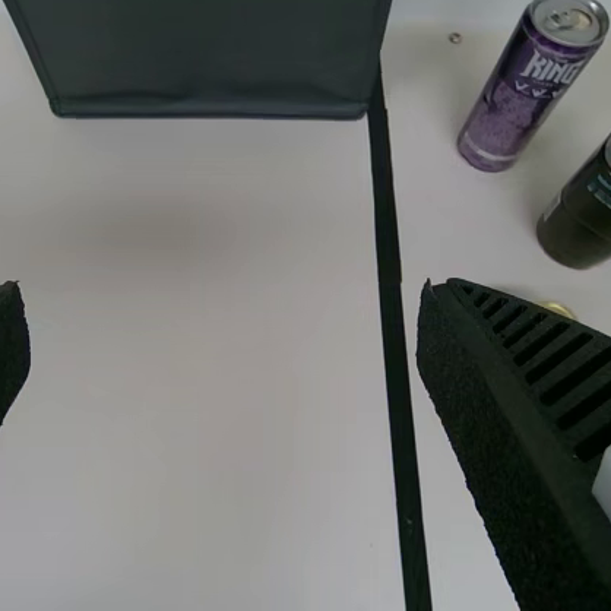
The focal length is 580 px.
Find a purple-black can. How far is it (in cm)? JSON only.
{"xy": [563, 25], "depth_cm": 38.8}
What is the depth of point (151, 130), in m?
0.53
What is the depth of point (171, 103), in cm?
52.4
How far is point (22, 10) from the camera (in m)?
0.42
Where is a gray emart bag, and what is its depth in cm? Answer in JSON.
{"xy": [151, 12], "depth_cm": 42.1}
